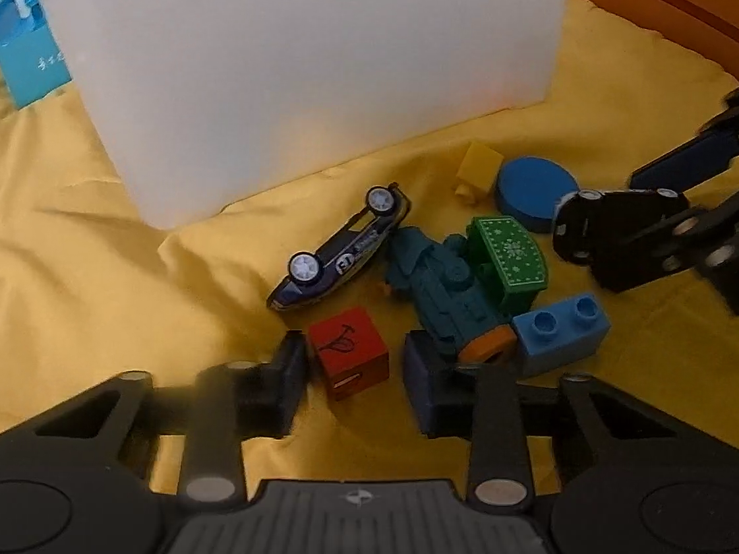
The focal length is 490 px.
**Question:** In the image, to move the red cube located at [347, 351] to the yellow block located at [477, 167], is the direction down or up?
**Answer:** up

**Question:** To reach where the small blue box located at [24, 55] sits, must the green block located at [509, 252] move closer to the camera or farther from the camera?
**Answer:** farther

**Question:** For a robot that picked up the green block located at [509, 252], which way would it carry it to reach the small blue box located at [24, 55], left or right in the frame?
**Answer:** left

